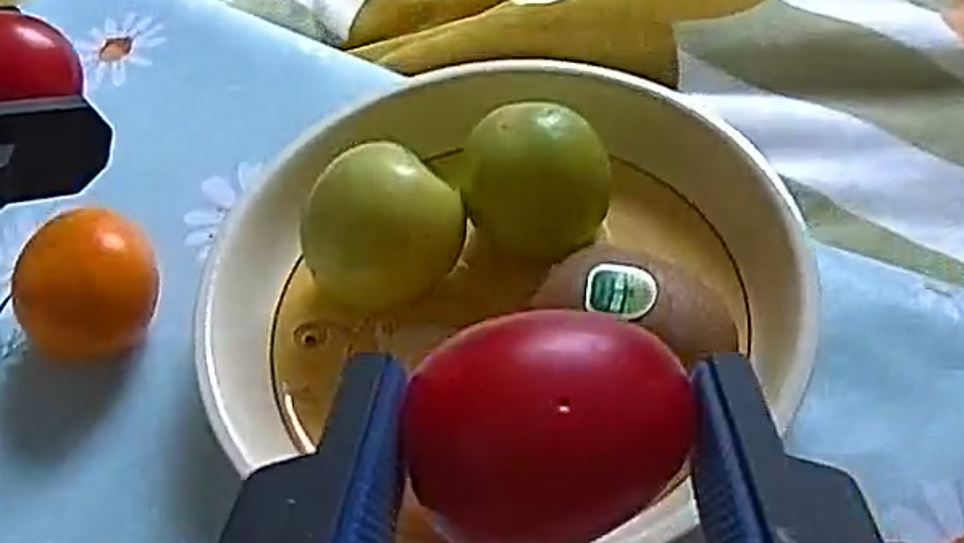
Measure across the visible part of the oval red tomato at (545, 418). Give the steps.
Real size ≈ 2.7 cm
Edges: (511, 314), (586, 540)
Size in pixels = √((586 - 511)² + (540 - 314)²) = 238 px
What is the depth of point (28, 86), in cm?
16.4
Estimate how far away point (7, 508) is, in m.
0.293
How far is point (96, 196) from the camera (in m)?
0.390
